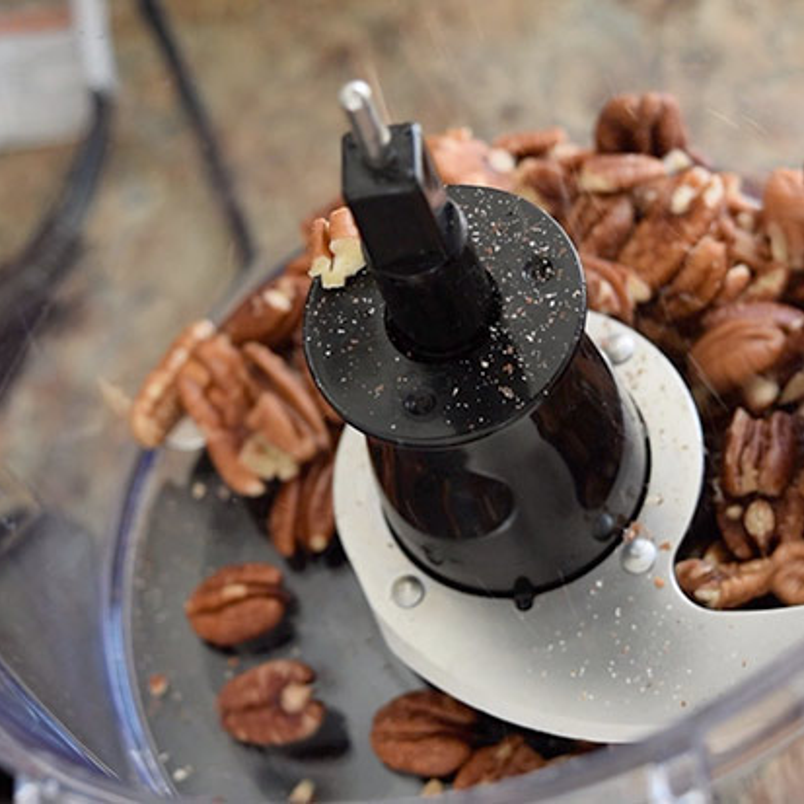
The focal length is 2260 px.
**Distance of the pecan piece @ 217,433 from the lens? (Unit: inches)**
17.4in

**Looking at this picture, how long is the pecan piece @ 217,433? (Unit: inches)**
1.1in

